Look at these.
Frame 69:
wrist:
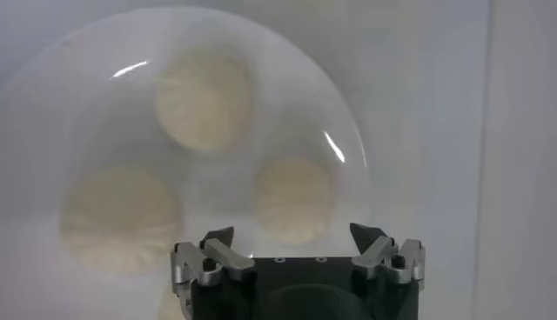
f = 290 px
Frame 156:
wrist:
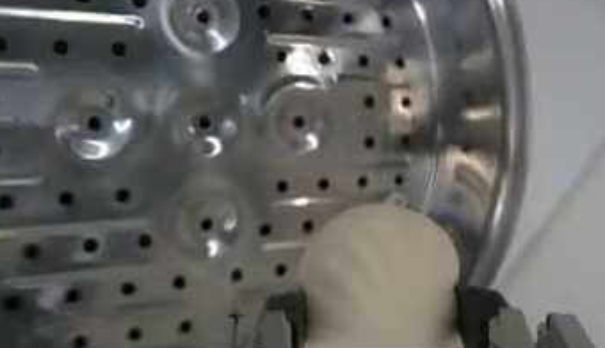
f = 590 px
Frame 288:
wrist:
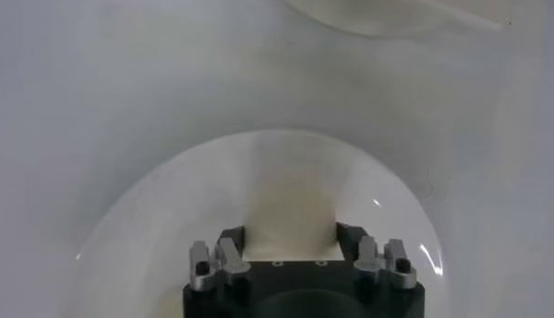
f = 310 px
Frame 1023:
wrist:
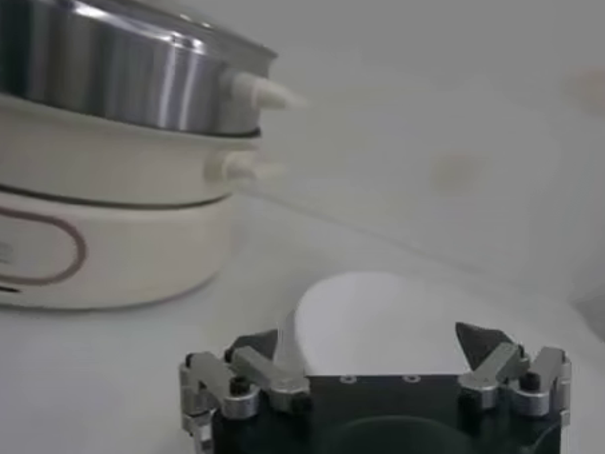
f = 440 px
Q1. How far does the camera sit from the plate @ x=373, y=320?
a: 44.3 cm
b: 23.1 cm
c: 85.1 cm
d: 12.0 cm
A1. a

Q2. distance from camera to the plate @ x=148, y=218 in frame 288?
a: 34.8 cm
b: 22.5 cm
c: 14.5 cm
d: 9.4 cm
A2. b

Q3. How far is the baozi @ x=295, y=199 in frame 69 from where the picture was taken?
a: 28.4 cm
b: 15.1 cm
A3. a

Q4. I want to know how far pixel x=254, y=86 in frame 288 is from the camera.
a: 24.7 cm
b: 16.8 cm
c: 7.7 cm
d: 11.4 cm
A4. a

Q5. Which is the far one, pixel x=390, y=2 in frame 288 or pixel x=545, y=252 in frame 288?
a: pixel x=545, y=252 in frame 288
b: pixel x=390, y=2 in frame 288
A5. a

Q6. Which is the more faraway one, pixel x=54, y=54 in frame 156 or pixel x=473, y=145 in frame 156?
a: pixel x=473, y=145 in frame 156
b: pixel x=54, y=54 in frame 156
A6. a

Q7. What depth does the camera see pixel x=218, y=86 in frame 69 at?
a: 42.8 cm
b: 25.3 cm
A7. b

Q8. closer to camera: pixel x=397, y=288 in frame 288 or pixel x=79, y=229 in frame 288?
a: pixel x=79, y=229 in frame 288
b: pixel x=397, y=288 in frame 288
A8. b

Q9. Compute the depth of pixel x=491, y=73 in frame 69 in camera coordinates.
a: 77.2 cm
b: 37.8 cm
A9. b

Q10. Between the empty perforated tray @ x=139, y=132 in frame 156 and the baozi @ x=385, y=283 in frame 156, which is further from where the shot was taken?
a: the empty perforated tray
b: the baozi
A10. a

